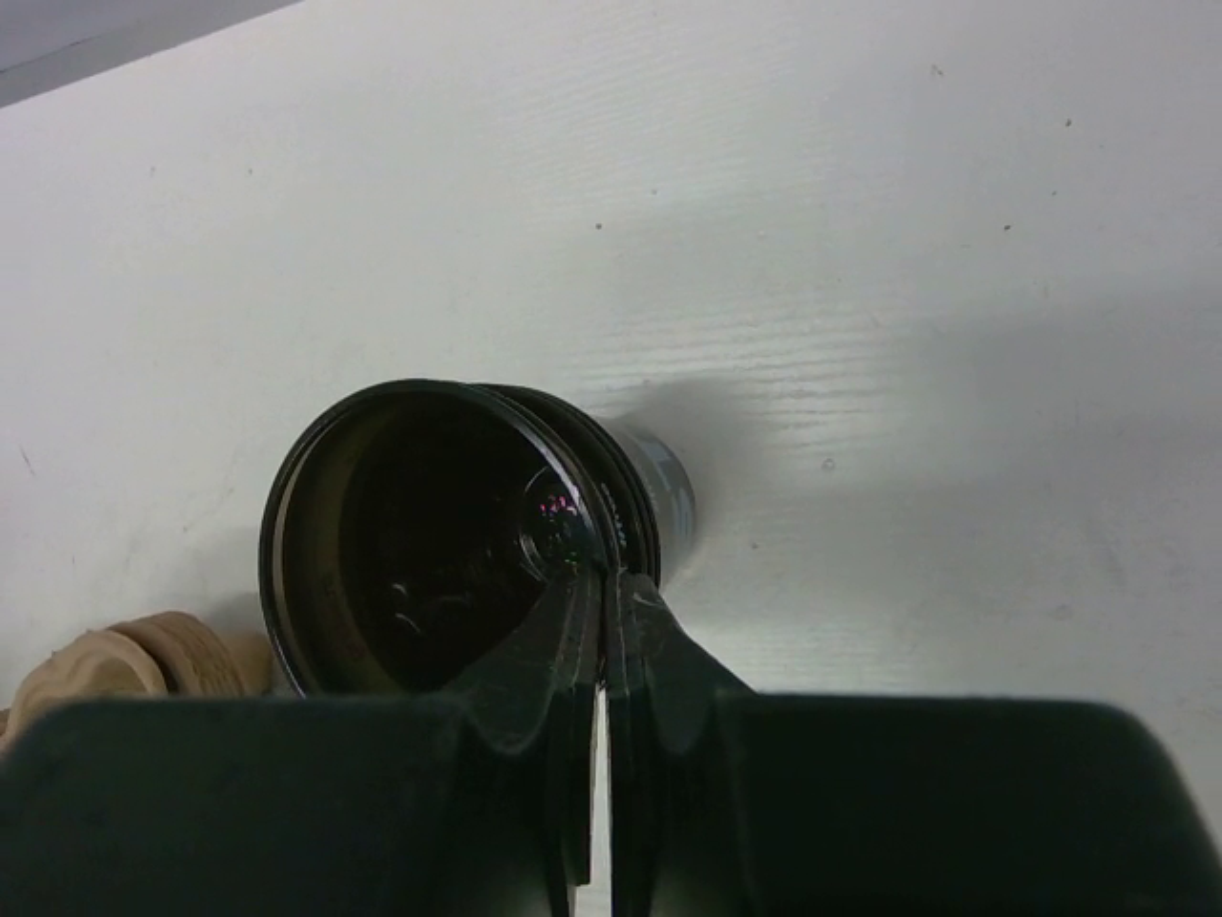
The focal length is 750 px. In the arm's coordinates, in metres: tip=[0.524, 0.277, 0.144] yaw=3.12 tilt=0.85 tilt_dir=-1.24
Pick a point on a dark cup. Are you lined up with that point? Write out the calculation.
Dark cup: pixel (430, 501)
Going straight down, the gripper lands at: (600, 546)
Error right in the image ≈ -0.056 m
Error up in the image ≈ 0.003 m
Image right, in the arm's axes = (cos(yaw), sin(yaw)) = (cos(3.12), sin(3.12)) = (-1.000, 0.022)
Image up, in the arm's axes = (-sin(yaw), cos(yaw)) = (-0.022, -1.000)
Move = error right × image right + error up × image up = -0.056 × (-1.000, 0.022) + 0.003 × (-0.022, -1.000) = (0.056, -0.004) m
New position = tip + move = (0.524, 0.277) + (0.056, -0.004) = (0.580, 0.273) m
Length of the move = √(0.056² + (-0.004)²) = 0.056 m
Lined up (within 0.02 m)? 0.056 ≥ 0.02, so no
